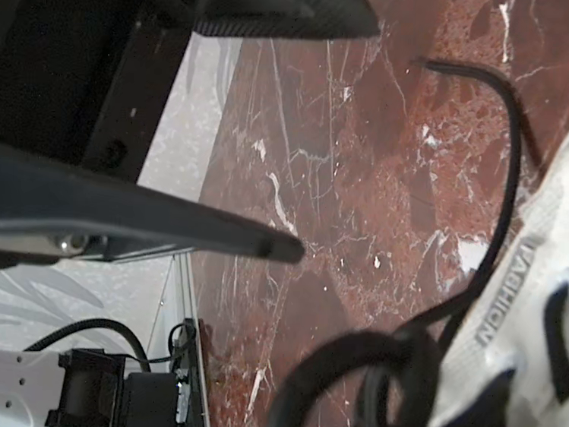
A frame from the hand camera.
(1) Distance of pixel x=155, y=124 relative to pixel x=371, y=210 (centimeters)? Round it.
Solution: Looks like 16 centimeters.
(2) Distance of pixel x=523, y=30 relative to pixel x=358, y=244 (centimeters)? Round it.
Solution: Looks like 15 centimeters.
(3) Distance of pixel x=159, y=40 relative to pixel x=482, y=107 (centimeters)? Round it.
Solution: Looks like 14 centimeters.
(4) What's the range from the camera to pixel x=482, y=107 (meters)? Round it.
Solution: It's roughly 0.21 meters from the lens.
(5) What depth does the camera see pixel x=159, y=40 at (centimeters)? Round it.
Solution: About 15 centimeters.
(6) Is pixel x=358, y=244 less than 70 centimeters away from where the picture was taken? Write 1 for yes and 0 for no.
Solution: 1
